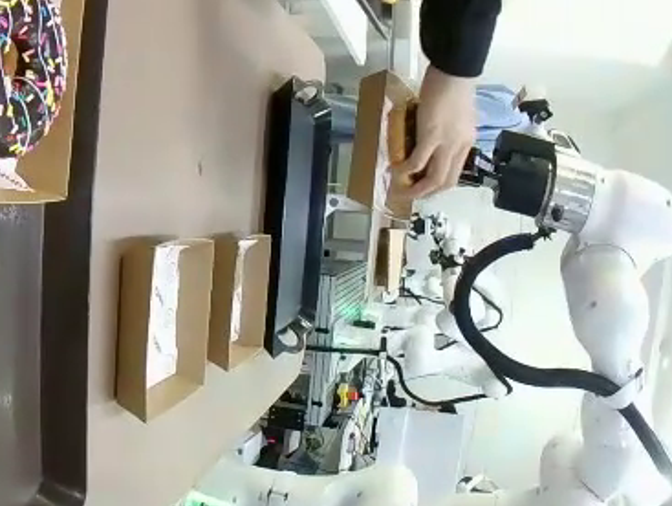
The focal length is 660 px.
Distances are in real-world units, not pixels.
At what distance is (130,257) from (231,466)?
2.399 ft

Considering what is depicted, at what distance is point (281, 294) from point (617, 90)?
438.4 cm

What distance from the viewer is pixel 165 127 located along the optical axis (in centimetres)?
55.4

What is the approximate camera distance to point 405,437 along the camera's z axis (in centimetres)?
301.9

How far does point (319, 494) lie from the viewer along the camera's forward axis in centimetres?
108.0

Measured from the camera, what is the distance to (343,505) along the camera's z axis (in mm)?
1067

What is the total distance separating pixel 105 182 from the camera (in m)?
0.47

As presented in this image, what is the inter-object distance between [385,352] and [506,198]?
207.8cm

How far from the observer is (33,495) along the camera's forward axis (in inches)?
15.27

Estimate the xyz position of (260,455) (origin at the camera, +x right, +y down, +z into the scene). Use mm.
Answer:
(-329, 915, 2893)

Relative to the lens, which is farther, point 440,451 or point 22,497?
point 440,451

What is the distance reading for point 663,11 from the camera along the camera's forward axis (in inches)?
163.40

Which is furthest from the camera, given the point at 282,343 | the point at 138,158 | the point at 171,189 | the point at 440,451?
the point at 440,451

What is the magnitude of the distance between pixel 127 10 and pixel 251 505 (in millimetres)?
860

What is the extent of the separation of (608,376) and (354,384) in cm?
225.3

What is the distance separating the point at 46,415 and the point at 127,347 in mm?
108

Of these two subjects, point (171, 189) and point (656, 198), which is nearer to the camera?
point (171, 189)

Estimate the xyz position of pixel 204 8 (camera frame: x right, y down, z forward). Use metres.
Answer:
(-0.122, -0.241, 0.612)

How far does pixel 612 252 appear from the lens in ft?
2.33

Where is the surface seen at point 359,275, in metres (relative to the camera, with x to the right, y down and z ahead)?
(0.110, 0.102, 3.021)

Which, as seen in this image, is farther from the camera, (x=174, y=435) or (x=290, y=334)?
(x=290, y=334)

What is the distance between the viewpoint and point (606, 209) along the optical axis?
702 millimetres

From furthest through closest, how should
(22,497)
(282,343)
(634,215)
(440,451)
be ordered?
(440,451)
(282,343)
(634,215)
(22,497)
